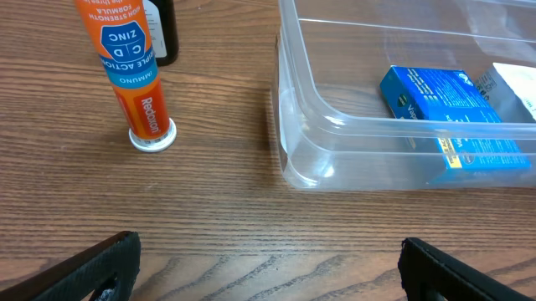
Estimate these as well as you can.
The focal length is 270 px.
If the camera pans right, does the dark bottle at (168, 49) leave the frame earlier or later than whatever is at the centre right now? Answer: Earlier
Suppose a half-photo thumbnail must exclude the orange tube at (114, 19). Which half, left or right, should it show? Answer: Right
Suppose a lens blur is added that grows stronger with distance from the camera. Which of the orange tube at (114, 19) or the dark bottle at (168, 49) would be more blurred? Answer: The dark bottle
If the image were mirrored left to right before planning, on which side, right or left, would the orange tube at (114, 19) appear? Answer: Right
